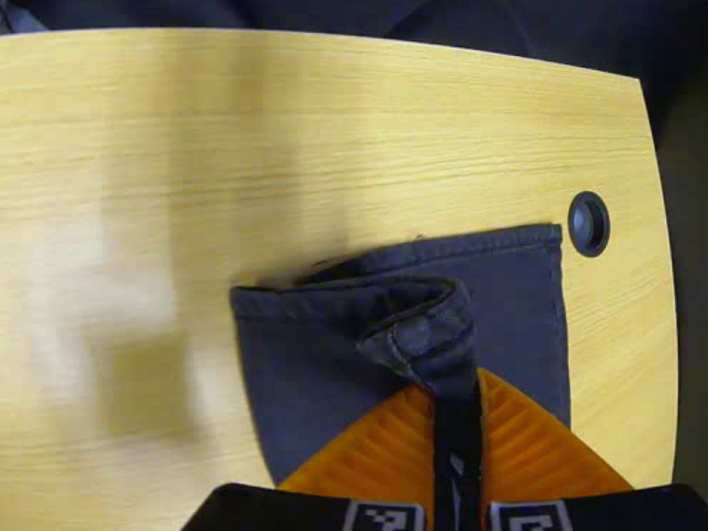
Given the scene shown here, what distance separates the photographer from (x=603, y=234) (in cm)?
34.2

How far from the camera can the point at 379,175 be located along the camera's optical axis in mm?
259

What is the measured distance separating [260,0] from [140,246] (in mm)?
580

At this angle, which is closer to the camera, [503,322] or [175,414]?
[175,414]

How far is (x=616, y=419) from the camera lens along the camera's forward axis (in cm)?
36.7

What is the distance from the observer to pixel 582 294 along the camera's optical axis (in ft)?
1.100

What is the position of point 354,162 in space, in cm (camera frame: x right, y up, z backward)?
(-0.1, 6.5, -25.2)

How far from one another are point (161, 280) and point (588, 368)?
0.326 m

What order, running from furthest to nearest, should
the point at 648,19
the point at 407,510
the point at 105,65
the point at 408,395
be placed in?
the point at 648,19, the point at 105,65, the point at 408,395, the point at 407,510

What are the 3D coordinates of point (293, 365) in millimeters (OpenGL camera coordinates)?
(-30, -54, -214)

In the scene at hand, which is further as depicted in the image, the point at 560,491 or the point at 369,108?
the point at 369,108

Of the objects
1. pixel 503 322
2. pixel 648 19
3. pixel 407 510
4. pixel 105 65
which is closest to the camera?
pixel 407 510

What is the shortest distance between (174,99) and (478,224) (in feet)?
0.672

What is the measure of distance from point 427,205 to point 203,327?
0.501 ft

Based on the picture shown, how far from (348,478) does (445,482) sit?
0.021m

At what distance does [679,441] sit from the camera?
0.416m

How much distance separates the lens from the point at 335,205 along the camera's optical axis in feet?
0.818

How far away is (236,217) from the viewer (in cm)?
22.8

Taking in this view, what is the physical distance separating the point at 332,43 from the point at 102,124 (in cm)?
14.2

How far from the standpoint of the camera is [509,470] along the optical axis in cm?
9.1

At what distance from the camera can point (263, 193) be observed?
233mm

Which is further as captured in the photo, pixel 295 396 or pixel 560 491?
pixel 295 396

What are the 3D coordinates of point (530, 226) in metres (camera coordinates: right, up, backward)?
(0.123, 0.030, -0.301)
